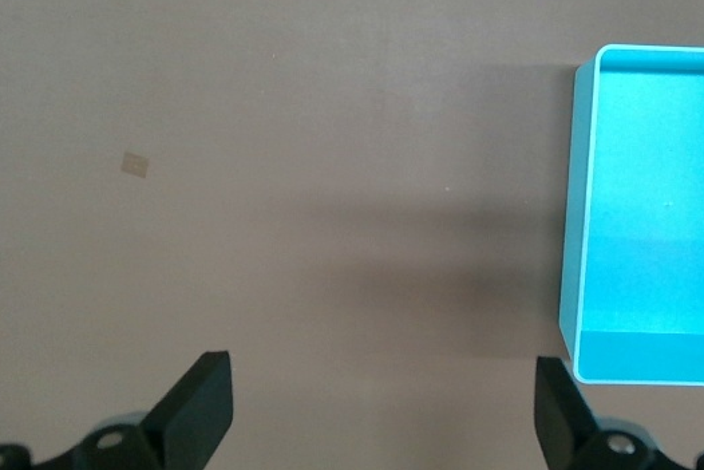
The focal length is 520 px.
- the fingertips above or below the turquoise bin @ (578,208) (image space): Below.
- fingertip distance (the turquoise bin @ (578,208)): 39.2 cm.
